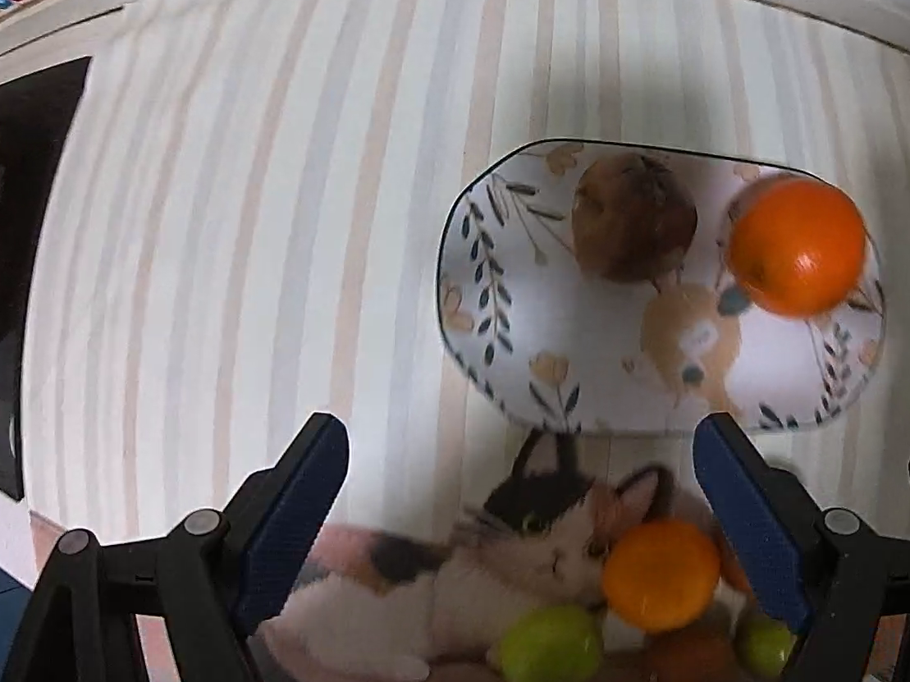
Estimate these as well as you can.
1. So that the arms' paths don't cross, which object should the right-hand arm in the image handle, the big orange near (798,248) or the dark brown fruit near (634,219)?
the big orange
2. Suppose the frame were flipped horizontally; would the dark brown fruit near (634,219) then be rightward of the big orange near (798,248)?
yes
